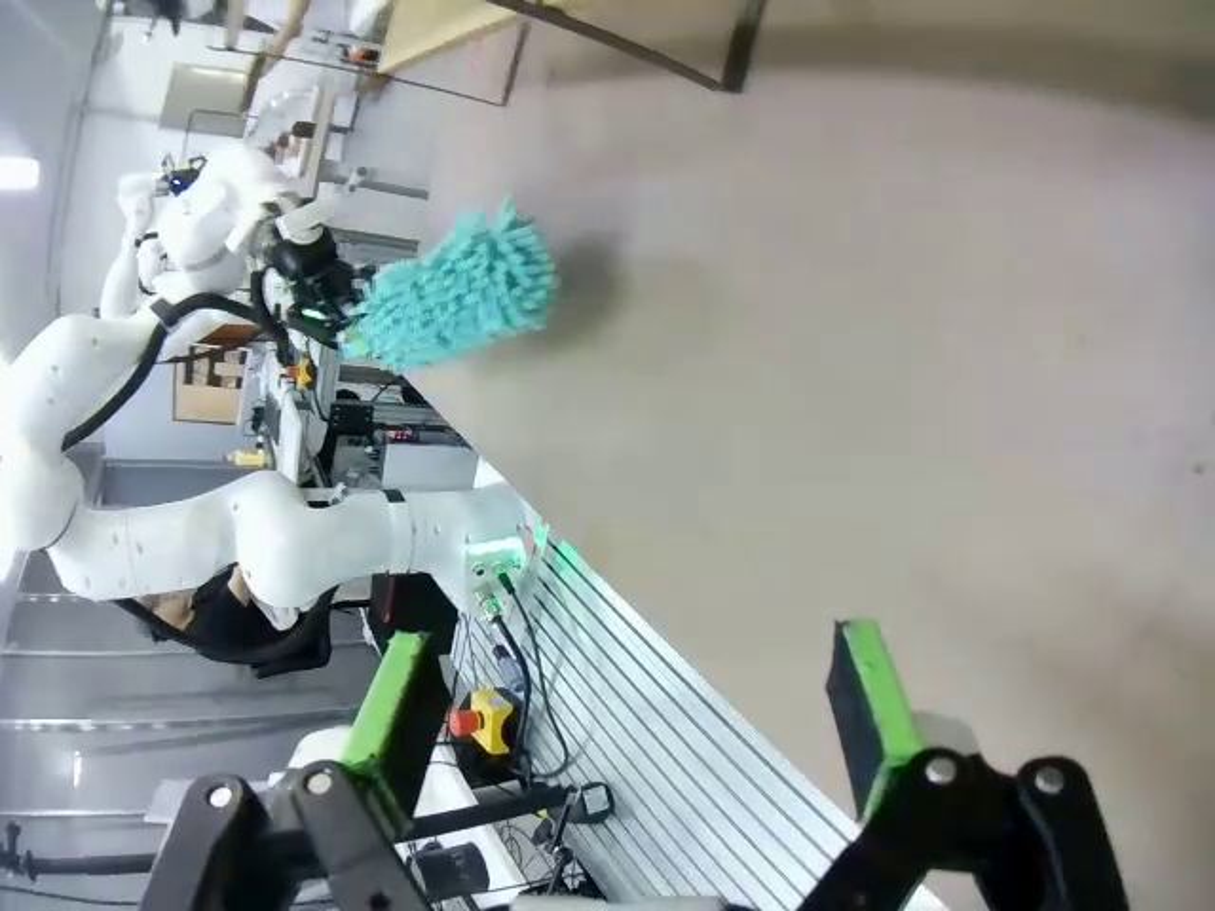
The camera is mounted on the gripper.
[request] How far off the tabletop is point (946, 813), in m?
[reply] 0.235 metres
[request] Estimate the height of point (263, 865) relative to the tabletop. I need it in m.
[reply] 0.317 metres
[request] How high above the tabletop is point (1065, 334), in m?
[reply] 0.000 metres
